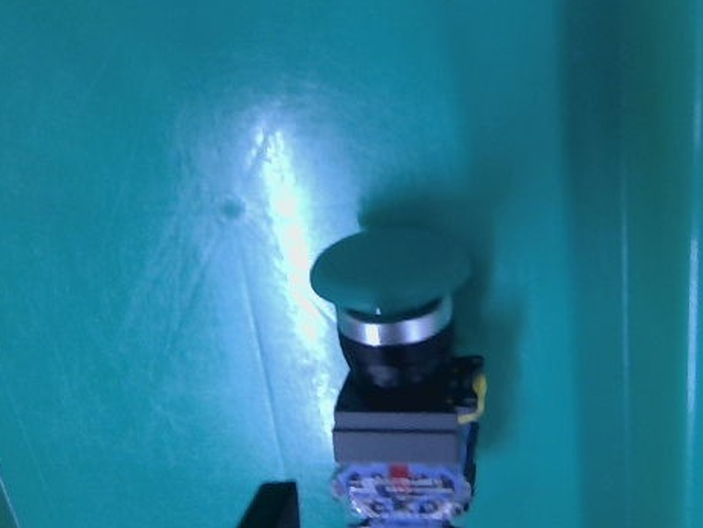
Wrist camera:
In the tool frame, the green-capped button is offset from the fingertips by 2.9 cm left, 4.8 cm up and 1.8 cm forward.
